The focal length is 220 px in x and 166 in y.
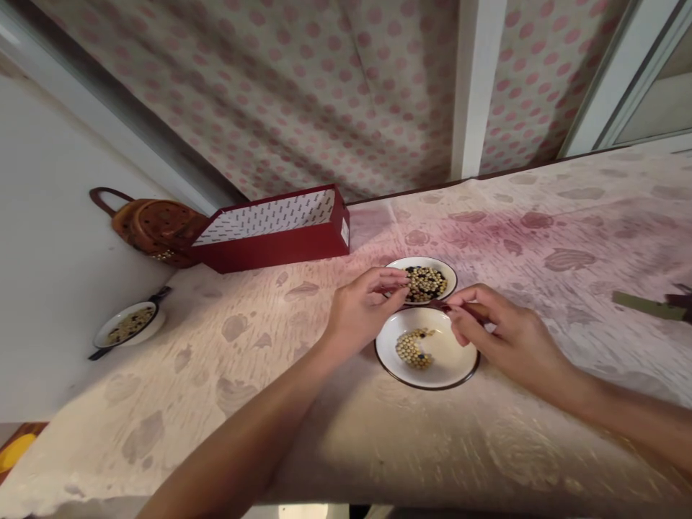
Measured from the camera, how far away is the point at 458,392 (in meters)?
0.244

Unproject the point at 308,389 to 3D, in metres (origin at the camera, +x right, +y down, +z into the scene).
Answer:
(-0.037, 0.173, 0.231)

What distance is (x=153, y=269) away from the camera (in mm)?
564

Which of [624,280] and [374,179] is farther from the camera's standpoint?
[374,179]

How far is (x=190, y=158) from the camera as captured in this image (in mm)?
772

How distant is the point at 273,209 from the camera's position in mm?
595

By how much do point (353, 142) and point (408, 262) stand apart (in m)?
0.544

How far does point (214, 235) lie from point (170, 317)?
0.252m

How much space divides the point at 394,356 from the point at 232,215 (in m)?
0.589

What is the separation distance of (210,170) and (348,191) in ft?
1.761

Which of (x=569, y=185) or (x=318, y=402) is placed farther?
(x=569, y=185)

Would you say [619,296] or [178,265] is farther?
[178,265]

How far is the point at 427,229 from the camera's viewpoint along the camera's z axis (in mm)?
462

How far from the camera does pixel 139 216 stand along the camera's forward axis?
52.7 centimetres

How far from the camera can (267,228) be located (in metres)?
0.653

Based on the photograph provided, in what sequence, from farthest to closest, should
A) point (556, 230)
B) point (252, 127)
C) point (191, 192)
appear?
point (191, 192) → point (252, 127) → point (556, 230)

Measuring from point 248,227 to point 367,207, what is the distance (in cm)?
34.6

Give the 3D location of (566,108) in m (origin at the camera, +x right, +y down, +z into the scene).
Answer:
(0.541, -0.491, 0.524)

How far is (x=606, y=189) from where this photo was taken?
0.407 metres

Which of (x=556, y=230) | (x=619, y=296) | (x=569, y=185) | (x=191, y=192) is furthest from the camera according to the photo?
(x=191, y=192)

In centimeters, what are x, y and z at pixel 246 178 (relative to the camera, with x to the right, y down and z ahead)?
(-31.9, -34.7, 73.1)

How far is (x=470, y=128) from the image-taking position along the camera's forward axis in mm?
487

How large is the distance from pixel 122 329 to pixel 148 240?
253 mm
